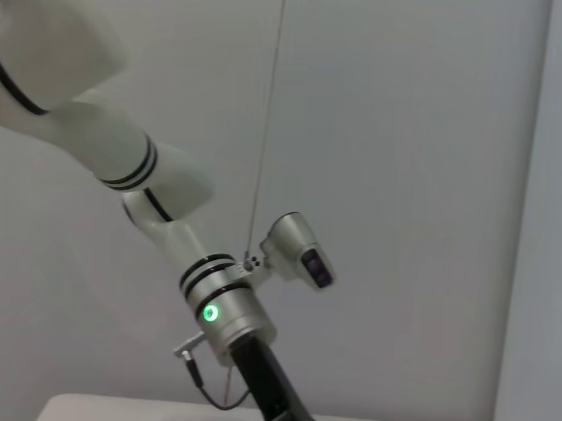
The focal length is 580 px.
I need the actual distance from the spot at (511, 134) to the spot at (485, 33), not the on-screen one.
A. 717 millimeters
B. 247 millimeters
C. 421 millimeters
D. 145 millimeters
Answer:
D
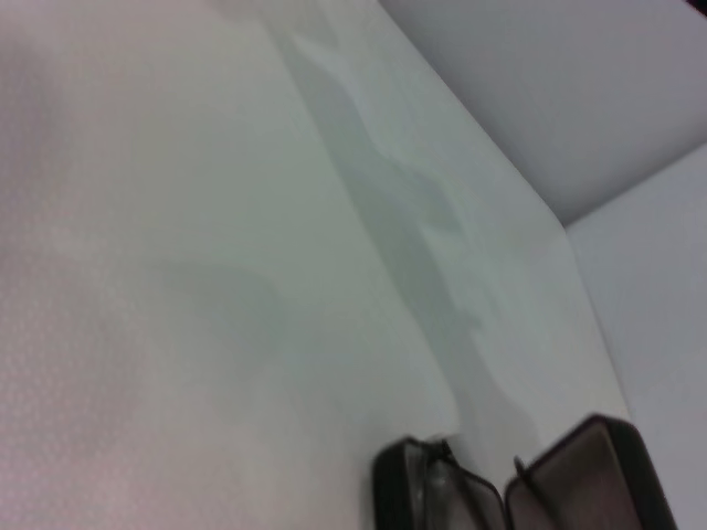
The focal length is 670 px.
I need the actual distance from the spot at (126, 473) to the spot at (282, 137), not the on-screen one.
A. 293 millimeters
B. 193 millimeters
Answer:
B
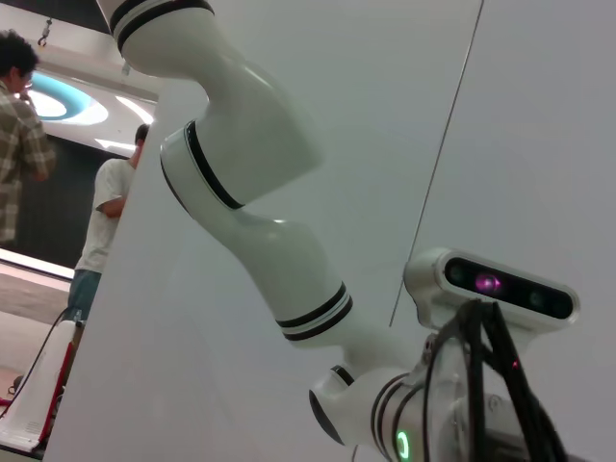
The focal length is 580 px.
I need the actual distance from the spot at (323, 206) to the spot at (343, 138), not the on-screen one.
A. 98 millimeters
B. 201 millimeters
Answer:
A
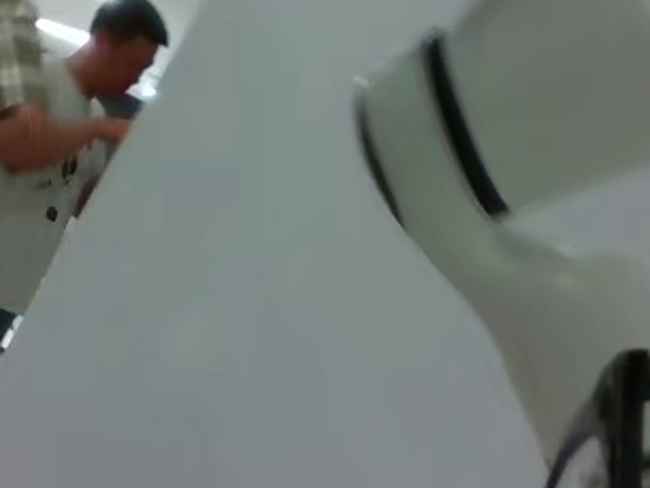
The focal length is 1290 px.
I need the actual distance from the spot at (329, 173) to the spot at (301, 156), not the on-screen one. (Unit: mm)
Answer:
22 millimeters
